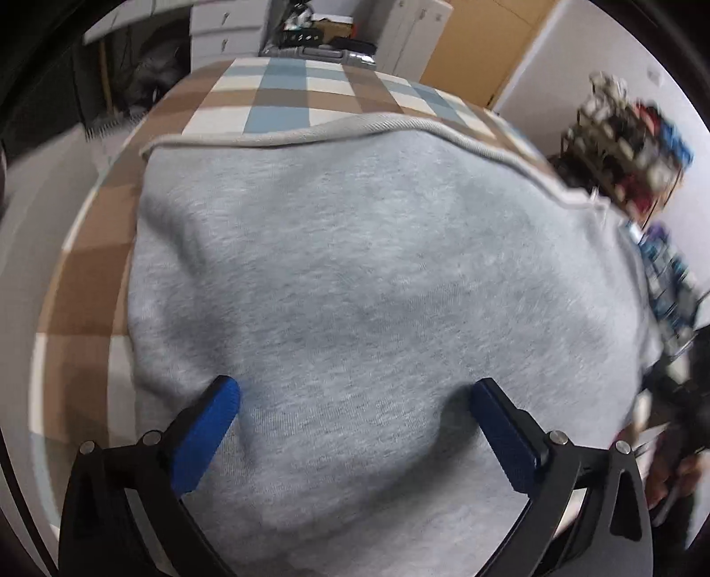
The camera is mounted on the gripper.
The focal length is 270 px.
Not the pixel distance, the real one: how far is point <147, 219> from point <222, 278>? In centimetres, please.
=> 7.6
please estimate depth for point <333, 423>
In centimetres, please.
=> 10.1
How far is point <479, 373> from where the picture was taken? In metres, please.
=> 0.124
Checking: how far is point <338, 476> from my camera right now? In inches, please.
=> 3.7
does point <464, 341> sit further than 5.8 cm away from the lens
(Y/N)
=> Y
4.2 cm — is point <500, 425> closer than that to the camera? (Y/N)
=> N
